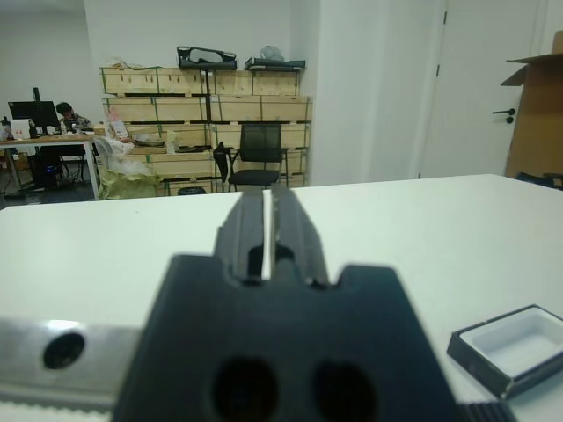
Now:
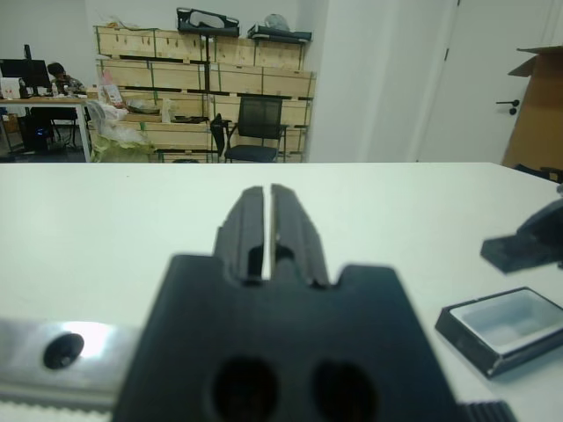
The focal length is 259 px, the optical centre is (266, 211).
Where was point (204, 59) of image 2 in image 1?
[205, 92]
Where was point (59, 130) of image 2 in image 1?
[67, 166]
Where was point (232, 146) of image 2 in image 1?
[235, 171]
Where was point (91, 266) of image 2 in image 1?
[103, 306]
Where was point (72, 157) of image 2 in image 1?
[81, 192]
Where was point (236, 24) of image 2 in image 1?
[233, 58]
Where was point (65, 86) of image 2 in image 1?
[73, 124]
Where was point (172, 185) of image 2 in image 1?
[179, 217]
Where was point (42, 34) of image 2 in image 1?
[50, 77]
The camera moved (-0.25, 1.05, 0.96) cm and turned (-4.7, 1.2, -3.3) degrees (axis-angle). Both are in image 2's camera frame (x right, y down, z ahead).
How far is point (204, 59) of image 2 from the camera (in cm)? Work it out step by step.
Same point in image 1: (205, 92)
Lens distortion: small
With the camera's turn undone = (205, 92) rotated by (4.7, -1.2, 3.3) degrees = (204, 61)
Parallax in y = 61 − 59 = 2 px, too small to triangulate
Depth ≈ 271.3 cm
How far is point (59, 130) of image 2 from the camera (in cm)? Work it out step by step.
Same point in image 1: (67, 166)
Lens distortion: small
With the camera's turn undone = (67, 166) rotated by (4.7, -1.2, 3.3) degrees = (58, 131)
Parallax in x = 58 − 59 = -1 px, too small to triangulate
Depth ≈ 332.2 cm
